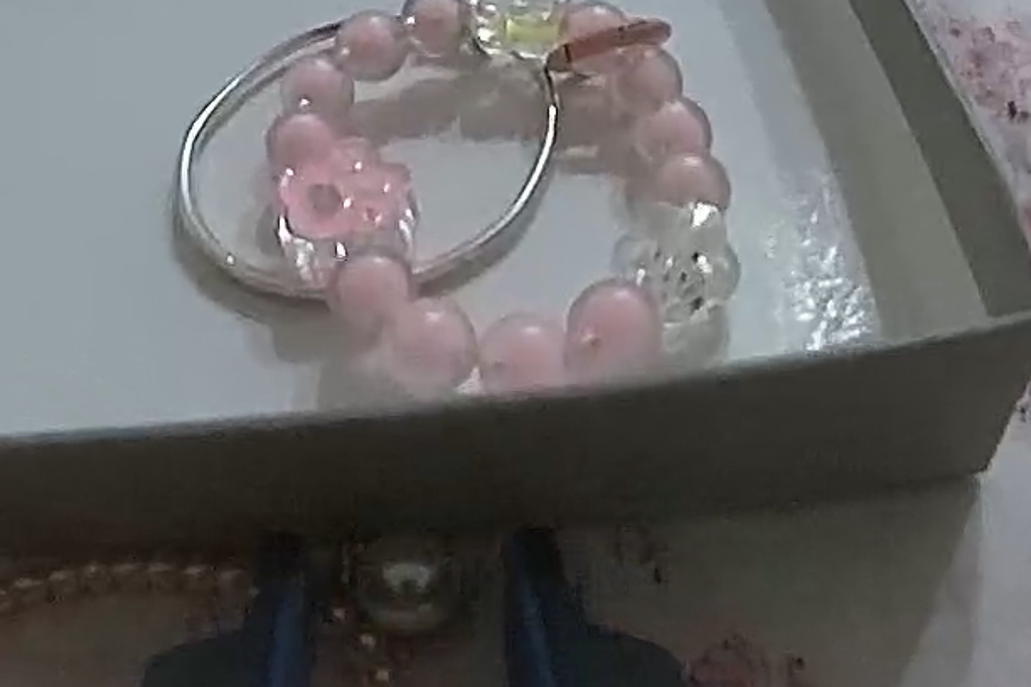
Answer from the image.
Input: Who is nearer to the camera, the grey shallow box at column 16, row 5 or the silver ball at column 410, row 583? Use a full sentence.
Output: Comparing the grey shallow box at column 16, row 5 with the silver ball at column 410, row 583, the nearer to the camera is the silver ball.
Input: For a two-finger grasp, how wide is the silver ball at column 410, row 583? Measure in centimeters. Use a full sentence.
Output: The physical width of the silver ball at column 410, row 583 comes out to 1.5 cm.
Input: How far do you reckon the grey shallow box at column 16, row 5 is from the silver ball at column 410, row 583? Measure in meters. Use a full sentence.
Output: The distance from the grey shallow box at column 16, row 5 to the silver ball at column 410, row 583 is 0.195 m.
